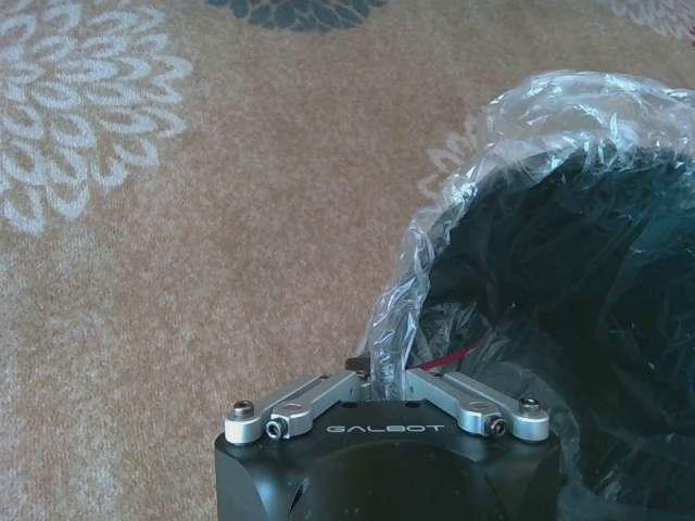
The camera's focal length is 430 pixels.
Comparing the surface at (338, 251) with the surface at (144, 335), the nearer to the camera is the surface at (144, 335).
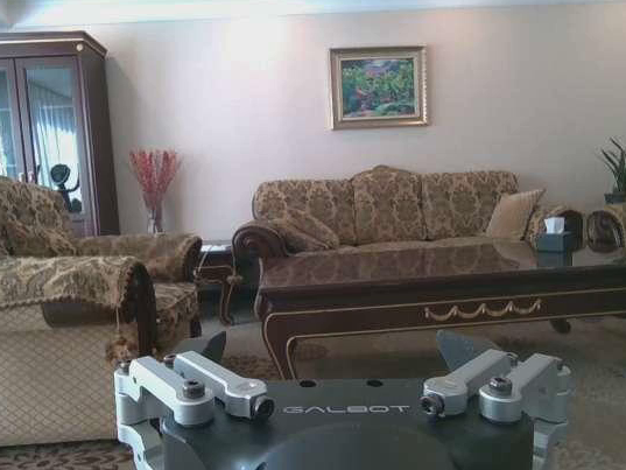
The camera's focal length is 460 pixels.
Comparing the surface at (77, 174) with the surface at (60, 362), the nearer to the camera is the surface at (60, 362).
